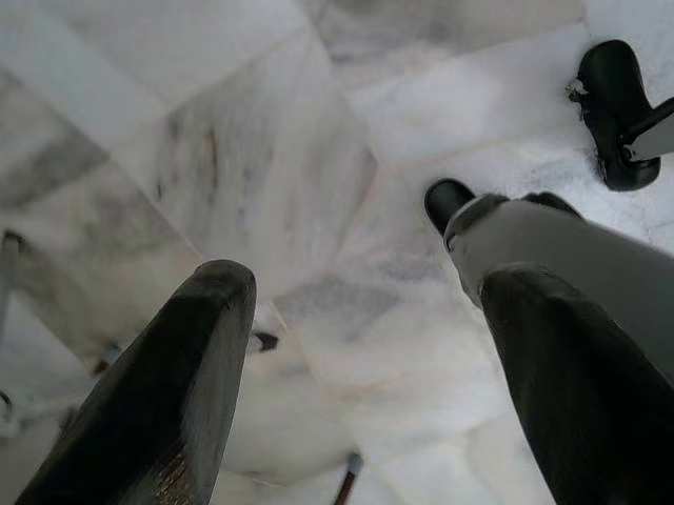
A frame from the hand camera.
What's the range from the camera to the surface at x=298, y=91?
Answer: Around 59 centimeters
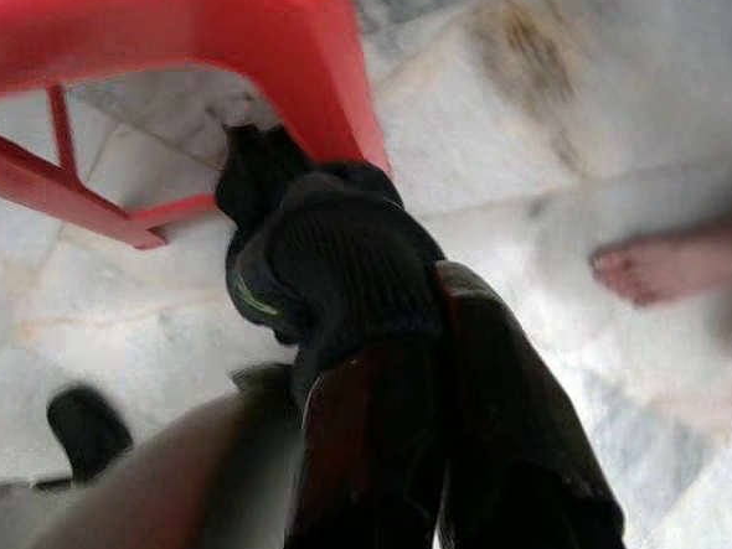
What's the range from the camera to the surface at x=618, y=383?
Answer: Around 63 centimeters
